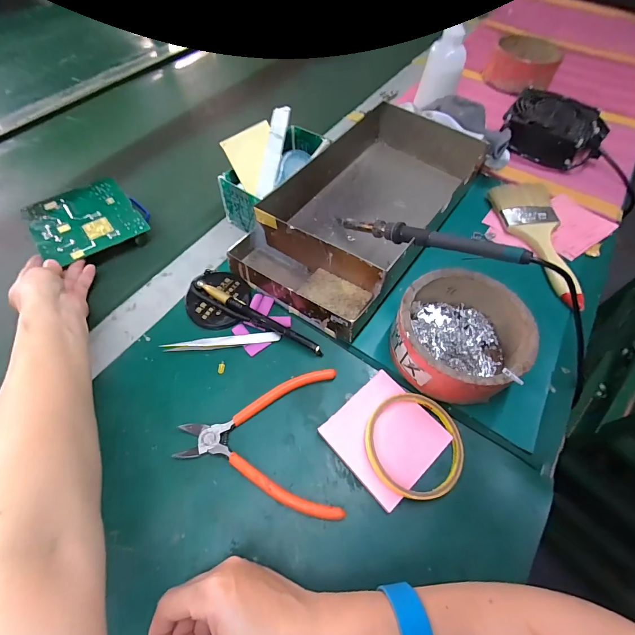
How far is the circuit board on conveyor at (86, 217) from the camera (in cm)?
42.6
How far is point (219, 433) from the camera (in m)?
0.30
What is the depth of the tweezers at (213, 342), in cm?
35.1
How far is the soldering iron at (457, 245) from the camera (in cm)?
34.1
